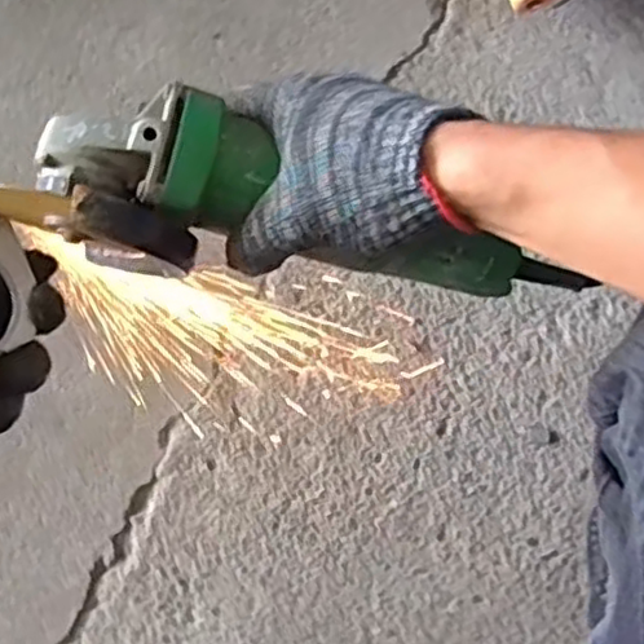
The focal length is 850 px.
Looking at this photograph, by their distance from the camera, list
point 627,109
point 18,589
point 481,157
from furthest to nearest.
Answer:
point 627,109 → point 18,589 → point 481,157

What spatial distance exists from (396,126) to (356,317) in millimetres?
397

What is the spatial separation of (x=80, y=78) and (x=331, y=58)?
0.240 meters

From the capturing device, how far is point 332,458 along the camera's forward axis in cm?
75.3

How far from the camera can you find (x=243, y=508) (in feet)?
2.447

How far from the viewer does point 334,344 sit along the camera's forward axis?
0.762 metres

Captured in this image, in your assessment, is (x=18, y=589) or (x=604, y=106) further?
(x=604, y=106)

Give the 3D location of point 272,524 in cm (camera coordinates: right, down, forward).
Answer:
(-4.4, 17.4, 74.5)

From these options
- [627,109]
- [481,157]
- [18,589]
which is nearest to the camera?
[481,157]

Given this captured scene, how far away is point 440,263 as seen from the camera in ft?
1.466

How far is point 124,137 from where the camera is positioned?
391mm

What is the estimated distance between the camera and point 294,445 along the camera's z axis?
75.2 centimetres

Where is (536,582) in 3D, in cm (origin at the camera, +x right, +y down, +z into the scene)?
(18.0, 21.9, 75.1)

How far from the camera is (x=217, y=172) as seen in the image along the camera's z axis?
39.9 cm

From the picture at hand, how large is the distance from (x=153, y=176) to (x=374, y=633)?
49.4 centimetres

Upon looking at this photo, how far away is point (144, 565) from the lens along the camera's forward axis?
0.738 metres

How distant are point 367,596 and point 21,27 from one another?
0.611 meters

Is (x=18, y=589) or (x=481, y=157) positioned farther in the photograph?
(x=18, y=589)

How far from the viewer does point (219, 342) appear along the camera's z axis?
749mm

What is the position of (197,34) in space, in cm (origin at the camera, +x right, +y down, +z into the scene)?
(-12.0, -27.6, 78.8)

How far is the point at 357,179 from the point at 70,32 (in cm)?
52.5

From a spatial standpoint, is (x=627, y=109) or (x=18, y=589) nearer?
(x=18, y=589)

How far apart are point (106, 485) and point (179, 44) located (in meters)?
0.416
